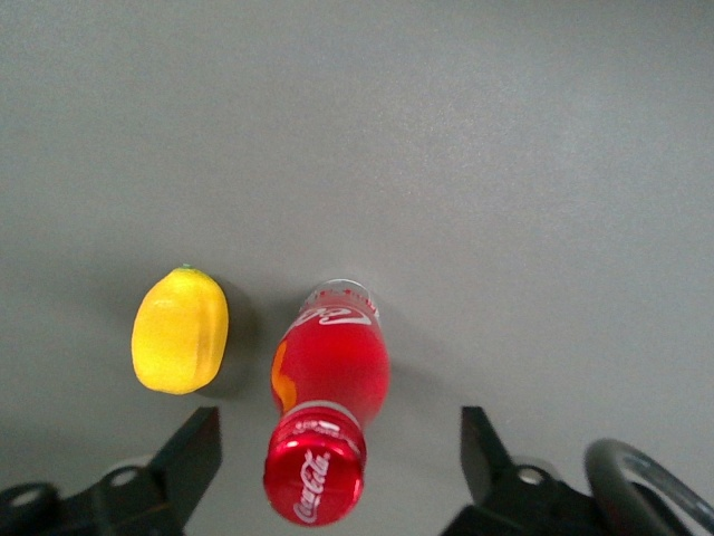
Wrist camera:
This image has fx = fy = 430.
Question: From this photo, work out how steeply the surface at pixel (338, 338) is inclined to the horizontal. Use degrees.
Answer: 75°.

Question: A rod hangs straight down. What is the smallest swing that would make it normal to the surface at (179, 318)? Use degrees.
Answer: 15°.

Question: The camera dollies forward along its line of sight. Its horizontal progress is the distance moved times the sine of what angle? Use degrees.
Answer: 7°.

